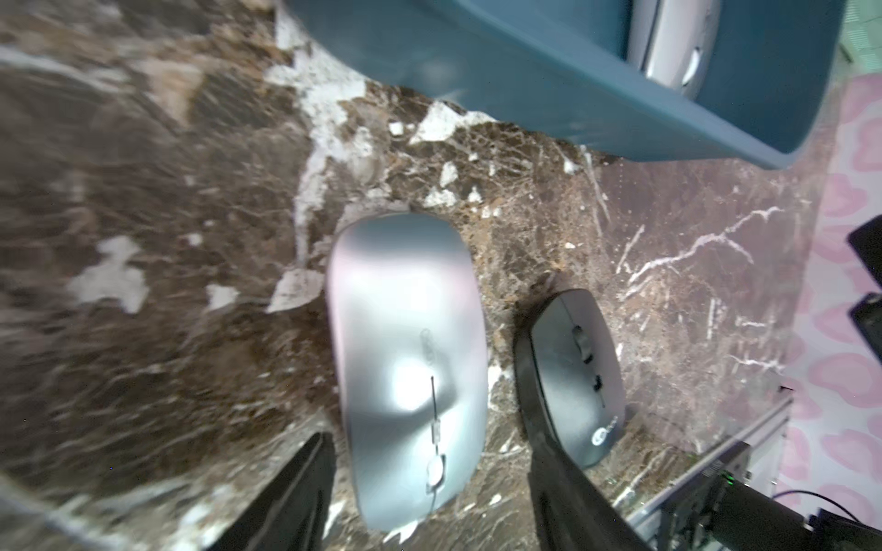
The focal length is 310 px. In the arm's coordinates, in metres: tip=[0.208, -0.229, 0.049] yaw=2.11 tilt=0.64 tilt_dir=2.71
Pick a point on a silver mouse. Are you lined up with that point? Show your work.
Silver mouse: pixel (402, 295)
Going straight down, the gripper lands at: (417, 434)
Error right in the image ≈ -0.002 m
Error up in the image ≈ 0.043 m
Image right, in the arm's axes = (cos(yaw), sin(yaw)) = (cos(2.11), sin(2.11)) = (-0.513, 0.858)
Image up, in the arm's axes = (-sin(yaw), cos(yaw)) = (-0.858, -0.513)
Move = error right · image right + error up · image up = -0.002 · (-0.513, 0.858) + 0.043 · (-0.858, -0.513) = (-0.036, -0.024) m
Goal = tip + move = (0.208, -0.229) + (-0.036, -0.024) = (0.172, -0.253) m
Length of the move = √((-0.036)² + (-0.024)²) = 0.043 m
Lined up (within 0.02 m)? 0.043 ≥ 0.02, so no
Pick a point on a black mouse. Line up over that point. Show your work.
Black mouse: pixel (568, 373)
Going straight down, the gripper lands at: (417, 434)
Error right in the image ≈ 0.082 m
Error up in the image ≈ -0.001 m
Image right, in the arm's axes = (cos(yaw), sin(yaw)) = (cos(2.11), sin(2.11)) = (-0.513, 0.858)
Image up, in the arm's axes = (-sin(yaw), cos(yaw)) = (-0.858, -0.513)
Move = error right · image right + error up · image up = 0.082 · (-0.513, 0.858) + (-0.001) · (-0.858, -0.513) = (-0.041, 0.071) m
Goal = tip + move = (0.208, -0.229) + (-0.041, 0.071) = (0.167, -0.158) m
Length of the move = √((-0.041)² + 0.071²) = 0.082 m
Lined up before moving (within 0.02 m)? 0.082 ≥ 0.02, so no
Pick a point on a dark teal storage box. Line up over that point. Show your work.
Dark teal storage box: pixel (552, 52)
Going straight down, the gripper lands at: (417, 434)
Error right in the image ≈ 0.008 m
Error up in the image ≈ 0.094 m
Image right, in the arm's axes = (cos(yaw), sin(yaw)) = (cos(2.11), sin(2.11)) = (-0.513, 0.858)
Image up, in the arm's axes = (-sin(yaw), cos(yaw)) = (-0.858, -0.513)
Move = error right · image right + error up · image up = 0.008 · (-0.513, 0.858) + 0.094 · (-0.858, -0.513) = (-0.085, -0.041) m
Goal = tip + move = (0.208, -0.229) + (-0.085, -0.041) = (0.123, -0.270) m
Length of the move = √((-0.085)² + (-0.041)²) = 0.094 m
Lined up before moving (within 0.02 m)? 0.094 ≥ 0.02, so no
